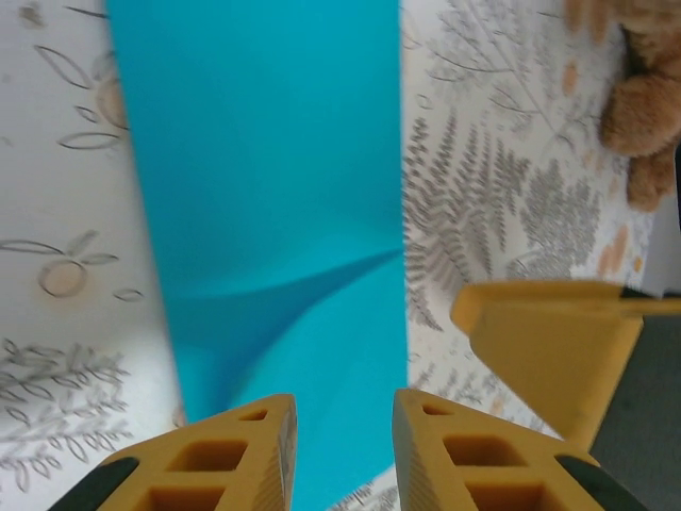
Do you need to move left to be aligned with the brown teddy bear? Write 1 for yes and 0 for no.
0

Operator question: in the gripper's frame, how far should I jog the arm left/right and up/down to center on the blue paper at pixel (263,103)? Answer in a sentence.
The in-plane displacement from the gripper axis to the blue paper at pixel (263,103) amounts to 23 millimeters left and 60 millimeters up.

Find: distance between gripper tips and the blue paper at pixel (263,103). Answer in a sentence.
The separation between the fingertips and the blue paper measures 84 millimeters.

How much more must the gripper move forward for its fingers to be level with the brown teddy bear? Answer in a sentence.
Moving straight along its axis, the tool tip reaches the level of the brown teddy bear after 229 millimeters.

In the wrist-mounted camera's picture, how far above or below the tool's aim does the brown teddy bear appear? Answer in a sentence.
The up/down move of the end effector in its own frame that lines it up with the brown teddy bear is 38 millimeters up.

